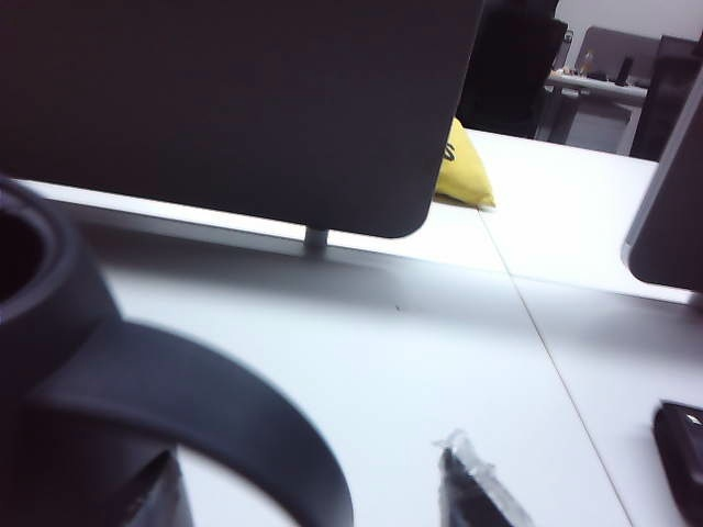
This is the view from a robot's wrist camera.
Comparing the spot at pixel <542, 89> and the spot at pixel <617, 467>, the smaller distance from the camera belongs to the spot at pixel <617, 467>.
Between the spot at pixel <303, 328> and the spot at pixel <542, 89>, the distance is 117.3 inches.
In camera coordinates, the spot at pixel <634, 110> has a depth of 139.0 inches.
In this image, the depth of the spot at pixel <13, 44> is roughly 15.9 inches.
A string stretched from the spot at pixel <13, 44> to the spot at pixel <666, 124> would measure 71.2 inches.
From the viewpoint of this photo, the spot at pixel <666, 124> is 64.7 inches away.
